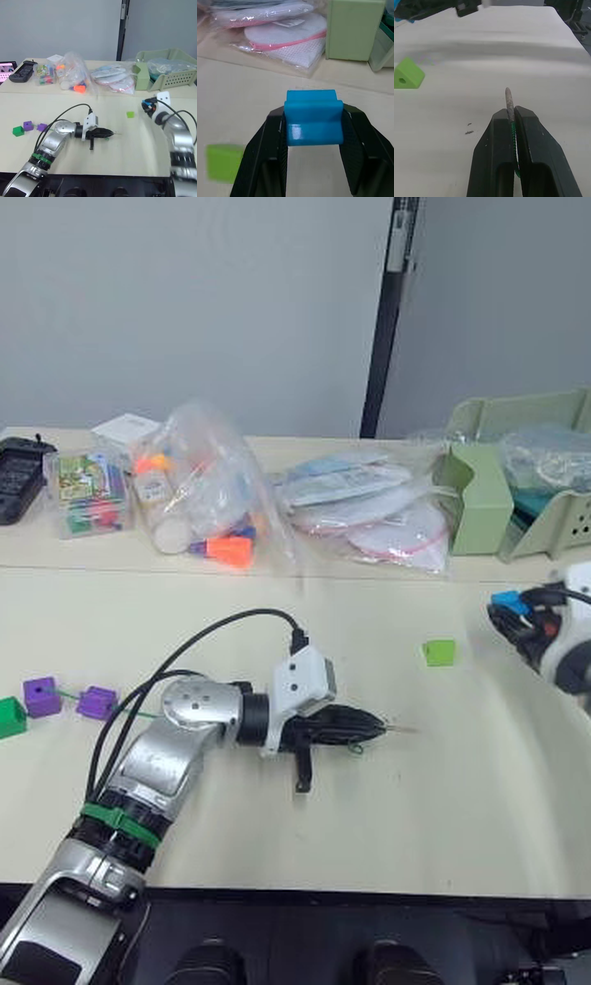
1. Is the spot at (x=559, y=33) less than 20cm out from the lens? Reply YES or NO.
NO
2. The spot at (x=411, y=11) and the spot at (x=499, y=45): which of them is farther from the lens?
spot at (x=499, y=45)
3. How far off is the spot at (x=560, y=152) from whoever took this picture? (Unit: cm) Digits only.
6.3
4. Can you tell how far the spot at (x=522, y=39) is from the camera? (Unit: cm) Digits only.
30.8
5. quick q: the spot at (x=506, y=114) farther from cam than the spot at (x=423, y=86)? Reply YES or NO.
NO
6. Estimate the distance that separates the spot at (x=560, y=152) and the spot at (x=411, y=11). (Unit: cm) Digits only.
21.9
